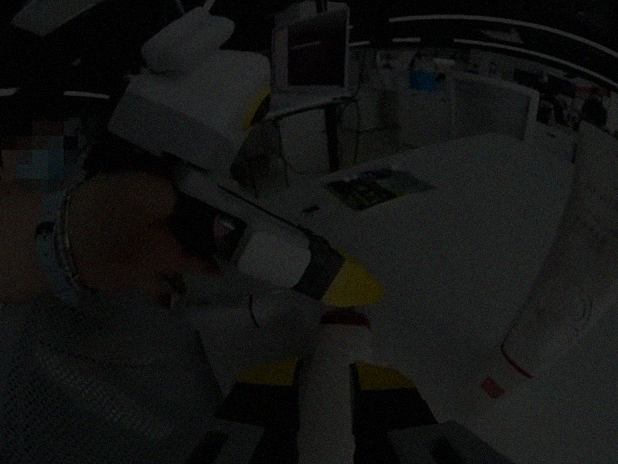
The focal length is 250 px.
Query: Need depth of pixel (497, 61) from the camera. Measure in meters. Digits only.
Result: 3.130
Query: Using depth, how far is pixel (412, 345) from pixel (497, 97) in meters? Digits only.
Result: 1.154
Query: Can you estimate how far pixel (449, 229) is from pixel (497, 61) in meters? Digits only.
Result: 5.704
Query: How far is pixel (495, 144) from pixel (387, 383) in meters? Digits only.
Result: 0.868
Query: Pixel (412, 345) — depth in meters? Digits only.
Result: 0.179
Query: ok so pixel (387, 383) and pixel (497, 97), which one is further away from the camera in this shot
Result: pixel (497, 97)
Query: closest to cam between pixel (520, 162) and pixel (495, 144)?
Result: pixel (520, 162)
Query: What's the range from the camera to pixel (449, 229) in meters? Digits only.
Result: 0.295
